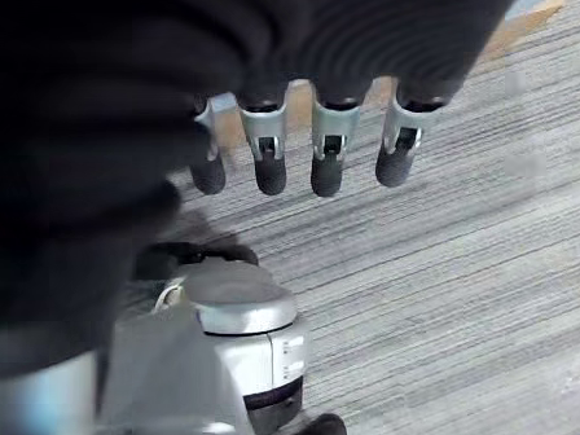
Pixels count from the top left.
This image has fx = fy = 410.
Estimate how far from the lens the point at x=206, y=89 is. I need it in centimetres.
7.4 centimetres.
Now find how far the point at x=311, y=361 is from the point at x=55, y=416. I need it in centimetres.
55.8 centimetres.
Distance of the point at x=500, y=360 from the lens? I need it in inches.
24.9 inches.
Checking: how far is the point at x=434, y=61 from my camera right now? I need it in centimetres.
9.2 centimetres.
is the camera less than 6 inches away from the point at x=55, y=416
Yes.
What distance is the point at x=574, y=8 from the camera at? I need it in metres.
0.614 metres.
